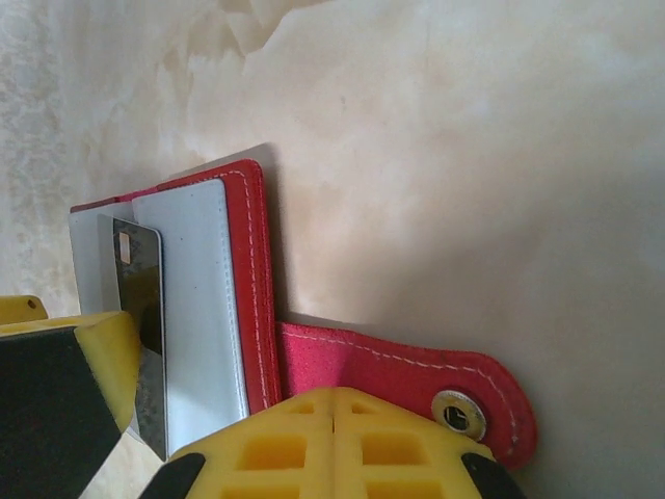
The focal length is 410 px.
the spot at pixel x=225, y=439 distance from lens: 2.7 in.
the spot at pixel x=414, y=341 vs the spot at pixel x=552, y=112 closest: The spot at pixel x=552, y=112.
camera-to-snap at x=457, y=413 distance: 2.9 in.
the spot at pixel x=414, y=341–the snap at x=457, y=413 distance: 0.6 in.
